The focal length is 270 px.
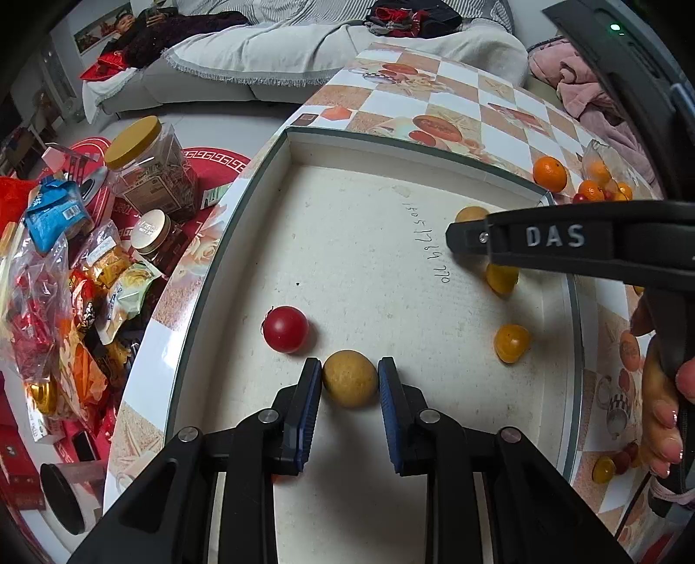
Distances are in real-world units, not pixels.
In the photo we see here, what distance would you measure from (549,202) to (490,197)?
0.051m

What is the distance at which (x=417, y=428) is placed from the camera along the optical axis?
0.072m

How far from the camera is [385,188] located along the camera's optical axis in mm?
183

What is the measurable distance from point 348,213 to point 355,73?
0.266 metres

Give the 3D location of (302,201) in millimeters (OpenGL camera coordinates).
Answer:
(-33, 65, -175)

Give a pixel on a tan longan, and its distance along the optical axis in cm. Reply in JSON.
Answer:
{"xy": [349, 378], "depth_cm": 11.1}

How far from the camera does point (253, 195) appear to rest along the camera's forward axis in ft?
0.476

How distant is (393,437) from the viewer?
7.3cm

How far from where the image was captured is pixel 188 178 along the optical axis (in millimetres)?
381

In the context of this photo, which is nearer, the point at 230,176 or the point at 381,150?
the point at 381,150

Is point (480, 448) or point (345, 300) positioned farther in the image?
point (345, 300)

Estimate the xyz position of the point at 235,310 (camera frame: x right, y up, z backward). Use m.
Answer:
(-0.066, -0.008, -0.144)

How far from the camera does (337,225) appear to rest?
16.8 centimetres

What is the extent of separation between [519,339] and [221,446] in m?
0.147

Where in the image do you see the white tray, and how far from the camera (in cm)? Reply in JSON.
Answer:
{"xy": [391, 147], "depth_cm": 16.5}

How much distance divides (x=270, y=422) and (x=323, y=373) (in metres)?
0.049

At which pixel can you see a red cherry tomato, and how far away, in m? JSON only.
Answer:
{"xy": [285, 329], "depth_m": 0.122}

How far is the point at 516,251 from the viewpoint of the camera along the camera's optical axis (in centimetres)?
6.5

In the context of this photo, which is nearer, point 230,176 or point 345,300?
point 345,300

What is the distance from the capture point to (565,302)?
0.133m

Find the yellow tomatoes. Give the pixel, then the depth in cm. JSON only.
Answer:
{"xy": [512, 342], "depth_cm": 12.7}
